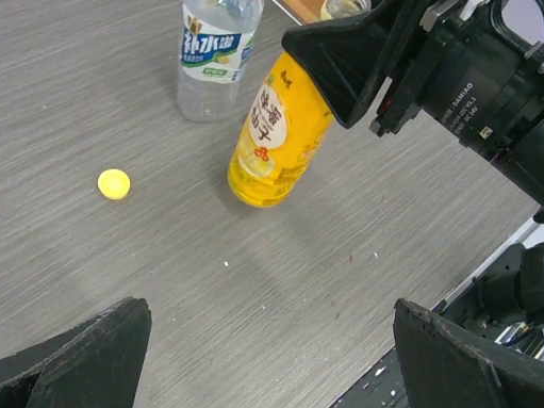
> Would sliding the yellow-orange plastic bottle at pixel (291, 117) a little leftward in the image bring it nearer to the yellow cap at pixel (113, 181)?
yes
> To increase the gap between the yellow-orange plastic bottle at pixel (291, 117) and the yellow cap at pixel (113, 181) by moving only the yellow-orange plastic bottle at pixel (291, 117), do I sweep it right or left in the image?
right
